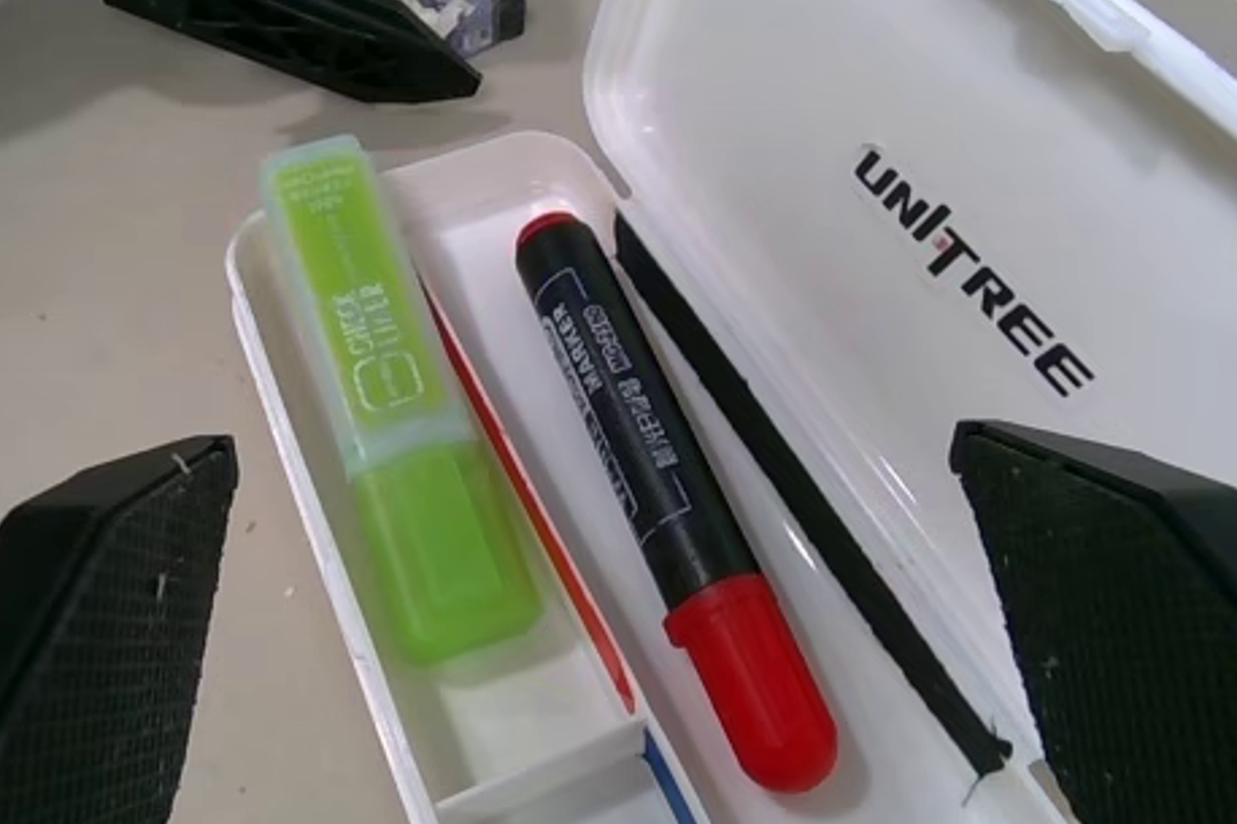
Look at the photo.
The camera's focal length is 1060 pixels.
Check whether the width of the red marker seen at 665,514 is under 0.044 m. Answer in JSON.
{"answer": true}

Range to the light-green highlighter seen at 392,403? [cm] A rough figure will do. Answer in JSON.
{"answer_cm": 20}

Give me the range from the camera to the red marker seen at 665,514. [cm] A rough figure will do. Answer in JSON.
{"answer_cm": 19}

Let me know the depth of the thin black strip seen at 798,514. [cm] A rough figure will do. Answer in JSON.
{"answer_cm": 20}

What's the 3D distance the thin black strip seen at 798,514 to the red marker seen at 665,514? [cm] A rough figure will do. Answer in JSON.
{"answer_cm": 3}

